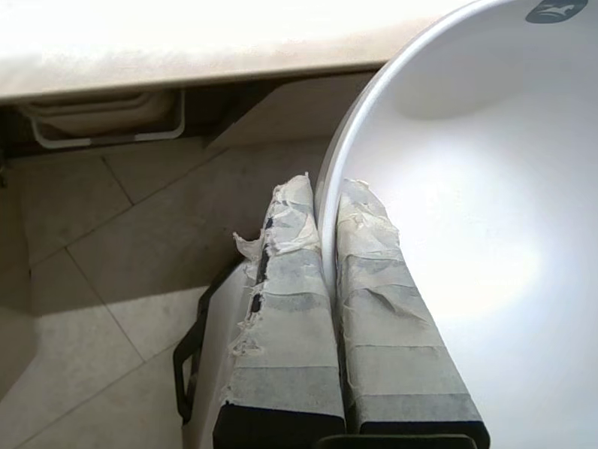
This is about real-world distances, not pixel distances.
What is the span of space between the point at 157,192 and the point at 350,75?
2.865ft

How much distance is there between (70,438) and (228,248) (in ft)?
1.91

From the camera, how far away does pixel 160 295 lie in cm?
115.5

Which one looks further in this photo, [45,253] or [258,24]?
[45,253]

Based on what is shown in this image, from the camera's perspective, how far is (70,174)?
3.532 feet

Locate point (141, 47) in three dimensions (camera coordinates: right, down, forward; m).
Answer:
(-0.085, -0.096, 0.263)

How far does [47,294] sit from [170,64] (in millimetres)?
993

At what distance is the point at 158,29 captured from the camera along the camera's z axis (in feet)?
0.87

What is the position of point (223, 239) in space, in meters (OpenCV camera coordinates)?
(-0.182, 0.037, 1.179)

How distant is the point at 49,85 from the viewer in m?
0.25

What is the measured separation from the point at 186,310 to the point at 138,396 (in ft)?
0.77

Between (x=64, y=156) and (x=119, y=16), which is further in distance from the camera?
(x=64, y=156)

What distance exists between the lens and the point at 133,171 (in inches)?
43.80

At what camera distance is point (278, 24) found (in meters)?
0.28

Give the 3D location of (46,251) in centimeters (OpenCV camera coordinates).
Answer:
(-56.8, 6.1, 108.0)

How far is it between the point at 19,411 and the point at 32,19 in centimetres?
112.3

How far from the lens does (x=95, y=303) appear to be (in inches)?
44.03

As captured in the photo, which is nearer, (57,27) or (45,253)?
(57,27)

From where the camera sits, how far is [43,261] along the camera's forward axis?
107.9 centimetres

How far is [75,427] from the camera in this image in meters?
1.13

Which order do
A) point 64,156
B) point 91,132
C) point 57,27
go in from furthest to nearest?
point 64,156, point 91,132, point 57,27

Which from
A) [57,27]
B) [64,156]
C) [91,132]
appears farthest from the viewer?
[64,156]

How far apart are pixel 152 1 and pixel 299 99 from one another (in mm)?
208
